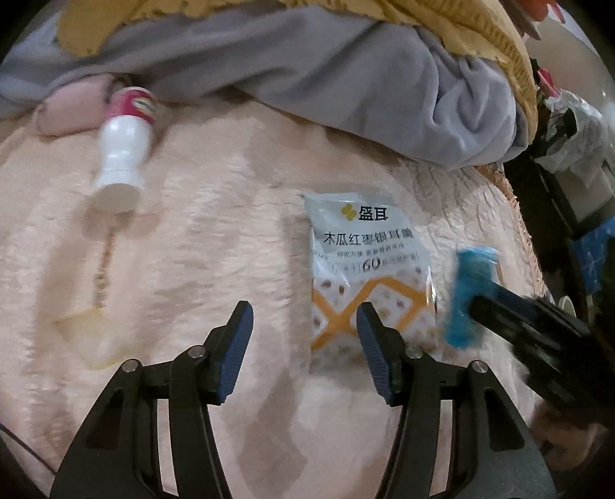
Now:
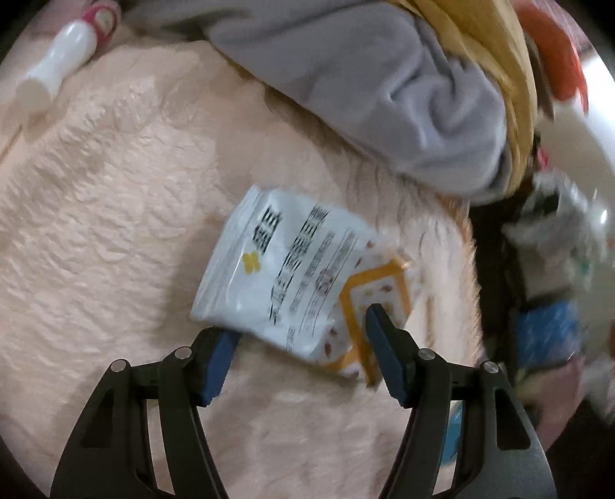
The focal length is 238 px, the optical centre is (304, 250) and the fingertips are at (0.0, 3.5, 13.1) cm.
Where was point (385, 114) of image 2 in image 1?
[434, 136]
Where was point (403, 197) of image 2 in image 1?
[454, 182]
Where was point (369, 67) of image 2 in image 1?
[404, 92]
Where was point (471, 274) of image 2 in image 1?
[520, 223]
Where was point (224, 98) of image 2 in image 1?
[298, 149]
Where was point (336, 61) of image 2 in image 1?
[377, 92]
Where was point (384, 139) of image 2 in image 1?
[437, 153]
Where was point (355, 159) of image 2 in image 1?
[411, 165]
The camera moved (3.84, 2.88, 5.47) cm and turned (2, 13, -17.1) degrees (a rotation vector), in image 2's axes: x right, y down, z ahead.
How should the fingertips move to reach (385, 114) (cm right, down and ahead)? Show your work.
Match in image 1: (434, 136)
Lens distortion: too large to triangulate
Depth by eye ≈ 13.1 cm
Right of the camera ≈ 5.3 cm
Down from the camera ≈ -9.0 cm
From the fingertips = (right, down, depth) - fingertips = (5.3, -9.0, 13.1) - (0.0, 3.5, 13.1) = (5.3, -12.5, 0.0) cm
Would closing now pinch that exact spot? no
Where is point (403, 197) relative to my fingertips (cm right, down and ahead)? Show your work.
Match in image 1: (454, 182)
Lens distortion: significant, but it mostly cancels in the depth
Corrected for the turn = (454, 182) rotated by (-2, -13, 17.1) degrees = (397, 232)
Parallax in y = 232 - 197 = 35 px
Pixels from centre = 232 - 250 = -18 px
Depth = (focal length × move down - pixels from centre × move ahead) / parallax = (238 × 2.88 - (-18) × 5.47) / 35 = (685.44 - (-98.46)) / 35 = 783.9 / 35 = 22.4 cm
Right of the camera ≈ 10.1 cm
Down from the camera ≈ -5.5 cm
From the fingertips = (right, down, depth) - fingertips = (10.1, -5.5, 22.4) - (0.0, 3.5, 13.1) = (10.1, -9.0, 9.3) cm
Would closing now pinch that exact spot? no
